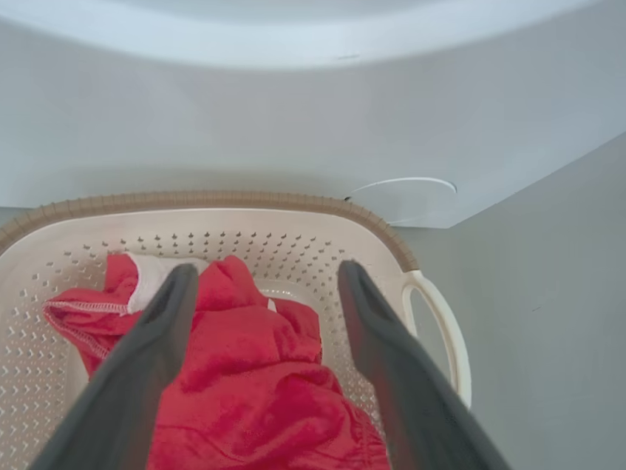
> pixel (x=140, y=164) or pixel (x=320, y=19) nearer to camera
Pixel (x=320, y=19)
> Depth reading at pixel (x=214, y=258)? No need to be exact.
275 mm
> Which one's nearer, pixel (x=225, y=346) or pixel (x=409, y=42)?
Pixel (x=409, y=42)
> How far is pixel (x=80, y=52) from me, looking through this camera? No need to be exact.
140 mm
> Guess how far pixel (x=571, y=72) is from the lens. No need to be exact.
190 mm
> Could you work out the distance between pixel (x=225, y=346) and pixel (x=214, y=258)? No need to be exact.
69 mm
